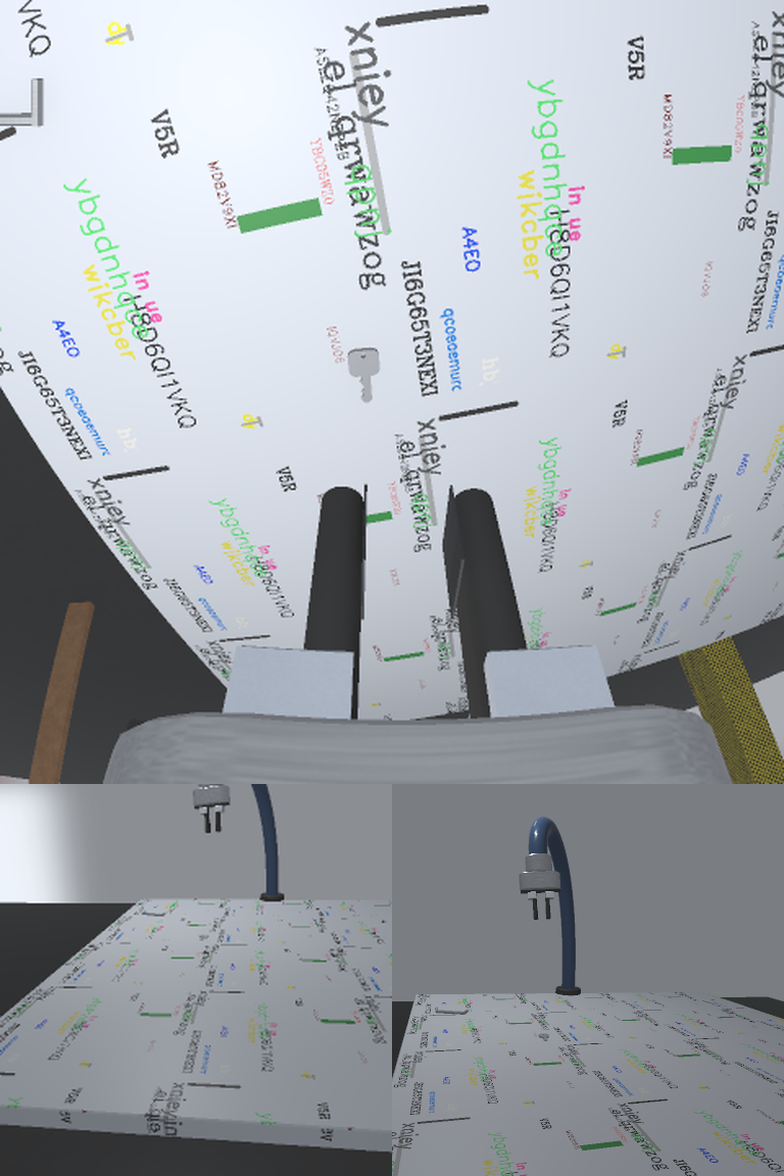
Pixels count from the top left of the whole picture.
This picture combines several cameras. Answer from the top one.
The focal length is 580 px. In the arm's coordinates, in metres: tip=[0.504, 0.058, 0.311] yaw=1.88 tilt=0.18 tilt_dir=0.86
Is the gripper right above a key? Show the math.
Key: pixel (364, 368)
Where the gripper would land: (349, 189)
Error right in the image ≈ 0.011 m
Error up in the image ≈ -0.139 m
Image right, in the arm's axes = (cos(yaw), sin(yaw)) = (cos(1.88), sin(1.88)) = (-0.304, 0.953)
Image up, in the arm's axes = (-sin(yaw), cos(yaw)) = (-0.953, -0.304)
Move = error right × image right + error up × image up = 0.011 × (-0.304, 0.953) + (-0.139) × (-0.953, -0.304) = (0.129, 0.053) m
Target = tip + move = (0.504, 0.058) + (0.129, 0.053) = (0.633, 0.111) m
Length of the move = √(0.129² + 0.053²) = 0.139 m
Lined up (within 0.02 m)? 0.139 ≥ 0.02, so no
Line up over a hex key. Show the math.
Hex key: pixel (4, 118)
Where the gripper would land: (349, 189)
Error right in the image ≈ -0.223 m
Error up in the image ≈ 0.072 m
Image right, in the arm's axes = (cos(yaw), sin(yaw)) = (cos(1.88), sin(1.88)) = (-0.304, 0.953)
Image up, in the arm's axes = (-sin(yaw), cos(yaw)) = (-0.953, -0.304)
Move = error right × image right + error up × image up = -0.223 × (-0.304, 0.953) + 0.072 × (-0.953, -0.304) = (-0.001, -0.234) m
Target = tip + move = (0.504, 0.058) + (-0.001, -0.234) = (0.503, -0.176) m
Length of the move = √((-0.001)² + (-0.234)²) = 0.234 m
Already lined up (within 0.02 m)? 0.234 ≥ 0.02, so no
